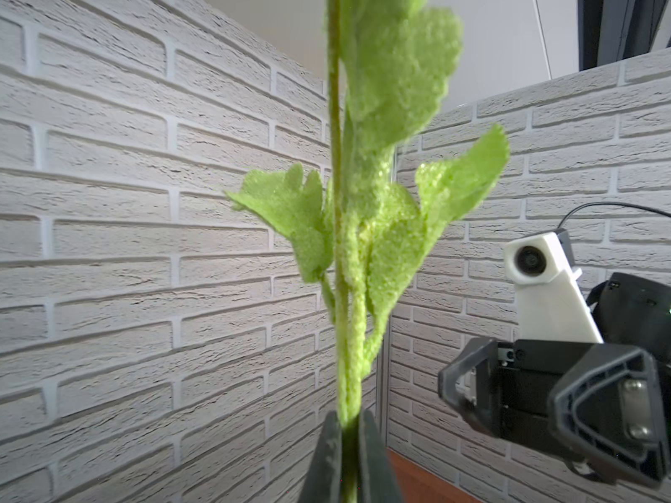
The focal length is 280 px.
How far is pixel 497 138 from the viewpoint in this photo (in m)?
0.072

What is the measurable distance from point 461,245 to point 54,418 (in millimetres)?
805

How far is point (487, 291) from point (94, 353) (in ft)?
2.525

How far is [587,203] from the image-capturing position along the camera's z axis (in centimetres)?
55.3

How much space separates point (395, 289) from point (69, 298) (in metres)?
0.446

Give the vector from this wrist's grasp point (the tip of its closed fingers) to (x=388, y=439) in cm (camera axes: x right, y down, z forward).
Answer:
(17.5, 52.9, 81.7)

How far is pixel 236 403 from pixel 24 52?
0.536 metres

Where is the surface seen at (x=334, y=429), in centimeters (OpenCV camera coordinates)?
(0.0, 4.9, 8.1)

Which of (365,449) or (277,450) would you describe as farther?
(277,450)

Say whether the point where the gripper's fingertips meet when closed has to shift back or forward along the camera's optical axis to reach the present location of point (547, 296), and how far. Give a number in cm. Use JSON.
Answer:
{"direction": "forward", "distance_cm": 10.2}

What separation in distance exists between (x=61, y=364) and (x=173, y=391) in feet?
0.485

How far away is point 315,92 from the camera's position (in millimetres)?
631

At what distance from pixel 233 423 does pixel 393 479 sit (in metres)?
0.580

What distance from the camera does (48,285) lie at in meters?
0.348

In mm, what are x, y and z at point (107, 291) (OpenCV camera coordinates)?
(-300, 50, 388)

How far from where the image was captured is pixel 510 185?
0.654 m

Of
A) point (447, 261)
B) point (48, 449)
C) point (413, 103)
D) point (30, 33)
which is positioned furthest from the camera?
point (447, 261)

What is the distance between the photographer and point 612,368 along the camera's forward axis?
0.466 ft

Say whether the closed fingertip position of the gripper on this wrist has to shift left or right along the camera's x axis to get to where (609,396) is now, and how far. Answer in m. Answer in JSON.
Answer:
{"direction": "right", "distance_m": 0.147}

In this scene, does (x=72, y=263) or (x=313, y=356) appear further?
(x=313, y=356)

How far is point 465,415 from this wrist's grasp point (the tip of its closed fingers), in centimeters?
12.8

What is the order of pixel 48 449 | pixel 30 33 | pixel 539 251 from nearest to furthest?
1. pixel 539 251
2. pixel 30 33
3. pixel 48 449

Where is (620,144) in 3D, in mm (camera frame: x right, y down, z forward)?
(553, -194, 524)

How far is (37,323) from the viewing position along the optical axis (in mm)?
343

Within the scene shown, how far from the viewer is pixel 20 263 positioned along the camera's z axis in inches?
13.02

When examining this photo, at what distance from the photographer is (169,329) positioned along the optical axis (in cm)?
44.7
